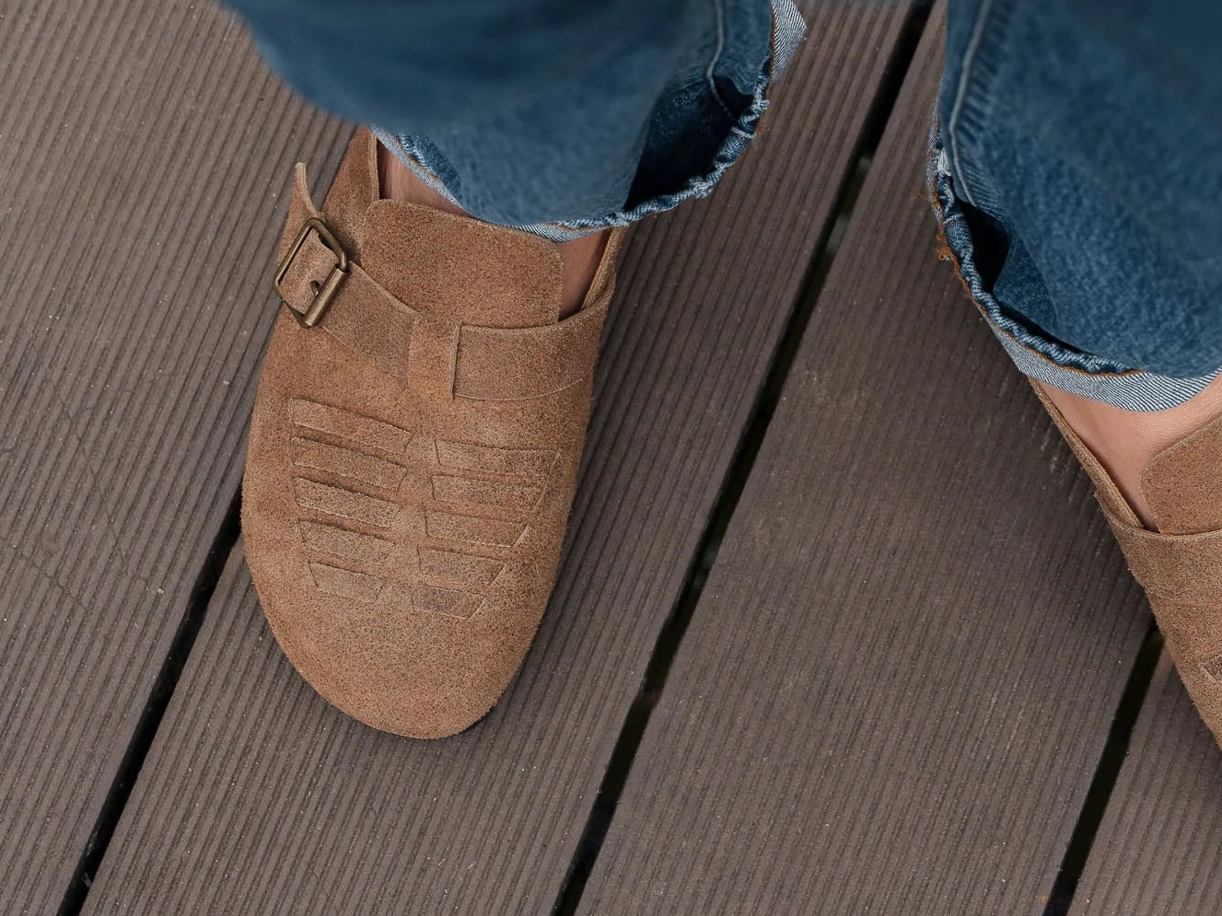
The estimated length of the clog's brass buckle at pixel column 326, row 284 is 31 mm.
The estimated depth of the brown suede clog at pixel column 414, row 448 from the camera is 579 mm.
Measured from the camera, the clog's brass buckle at pixel column 326, row 284 is 571 mm away.
The true width of the clog's brass buckle at pixel column 326, row 284 is 19 mm.
The brown suede clog at pixel column 414, row 448 measures 95 mm across.
